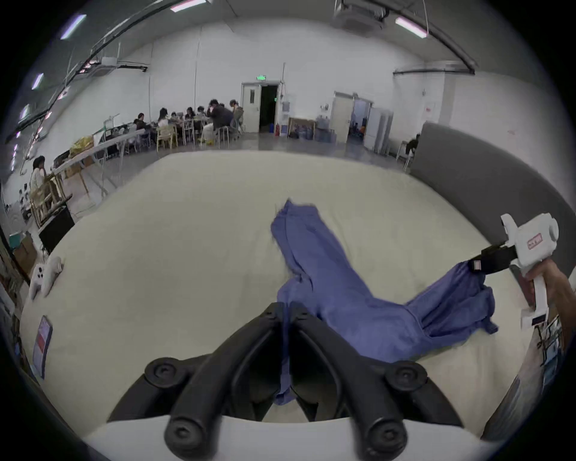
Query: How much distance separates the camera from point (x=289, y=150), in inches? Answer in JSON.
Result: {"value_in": 152.1}
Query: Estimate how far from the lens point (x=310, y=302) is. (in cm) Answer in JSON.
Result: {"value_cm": 17.6}
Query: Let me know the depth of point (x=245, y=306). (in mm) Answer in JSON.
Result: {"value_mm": 246}
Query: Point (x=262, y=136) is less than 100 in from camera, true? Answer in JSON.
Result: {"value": false}
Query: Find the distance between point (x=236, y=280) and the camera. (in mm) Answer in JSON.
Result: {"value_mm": 282}
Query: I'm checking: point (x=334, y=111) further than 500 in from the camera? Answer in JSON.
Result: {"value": false}
